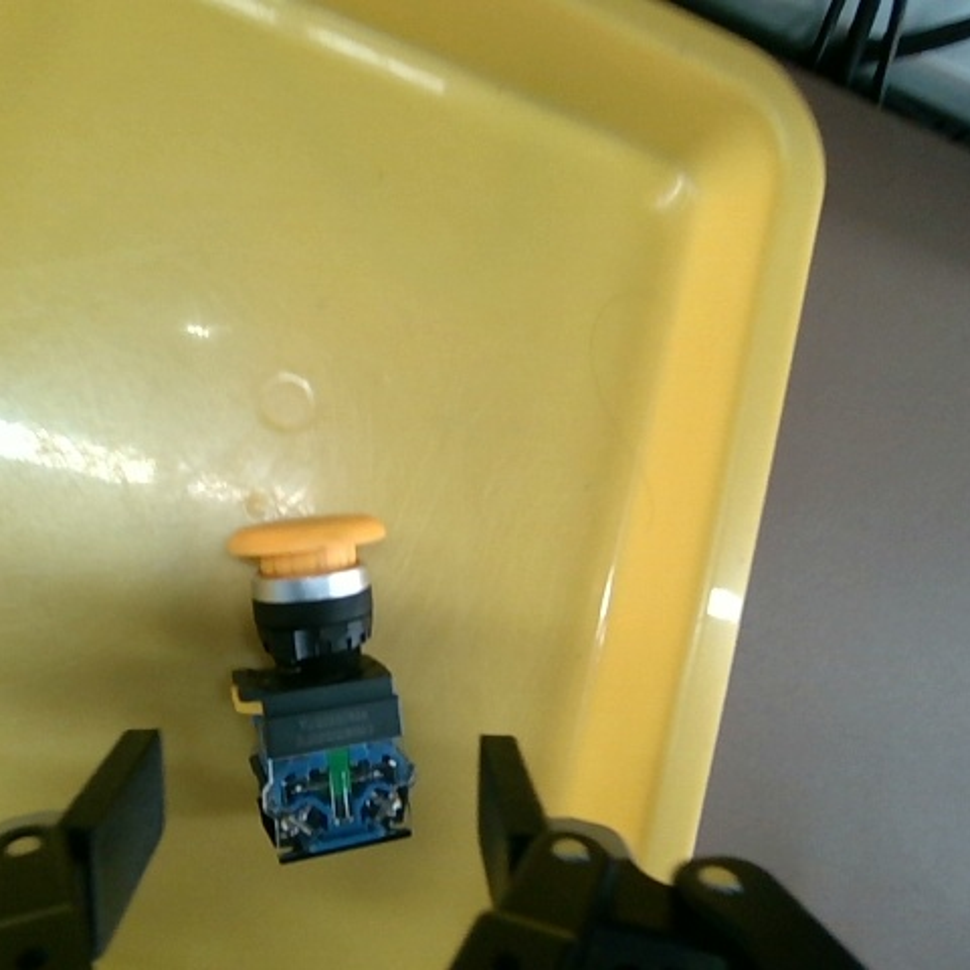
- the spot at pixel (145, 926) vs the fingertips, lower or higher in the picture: lower
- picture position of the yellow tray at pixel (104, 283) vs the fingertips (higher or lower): higher
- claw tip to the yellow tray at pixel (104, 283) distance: 13.5 centimeters
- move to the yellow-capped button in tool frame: left by 0.2 centimeters; up by 4.3 centimeters; forward by 2.9 centimeters
